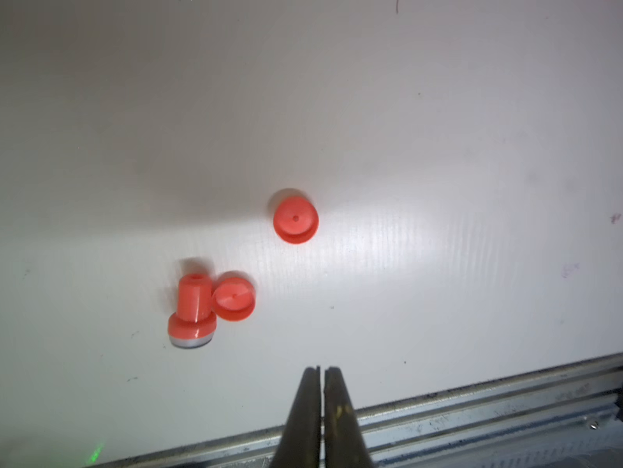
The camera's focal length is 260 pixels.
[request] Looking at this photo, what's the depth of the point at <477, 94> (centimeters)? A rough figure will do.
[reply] Approximately 14 centimeters.
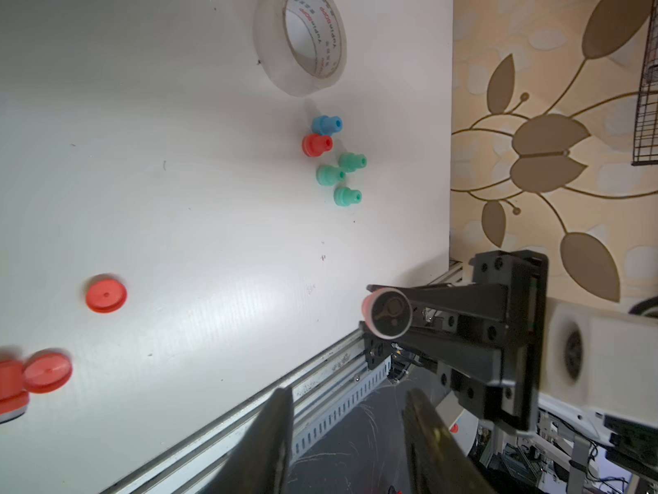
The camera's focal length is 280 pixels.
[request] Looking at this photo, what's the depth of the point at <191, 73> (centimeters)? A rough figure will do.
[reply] Approximately 27 centimeters.
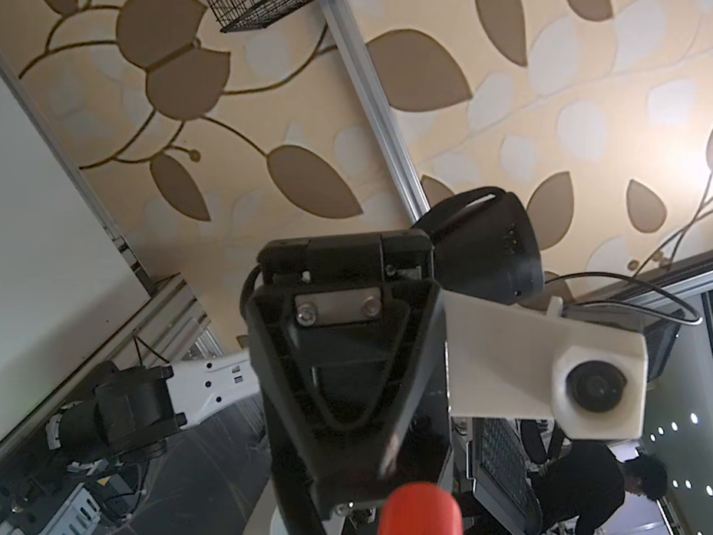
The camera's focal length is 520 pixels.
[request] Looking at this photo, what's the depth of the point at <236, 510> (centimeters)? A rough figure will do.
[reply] Approximately 78 centimeters.
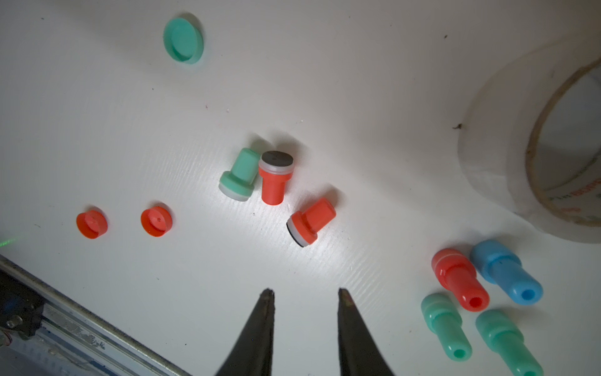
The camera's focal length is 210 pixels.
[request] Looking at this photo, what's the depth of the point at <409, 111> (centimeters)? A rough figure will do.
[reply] Approximately 15 centimeters.
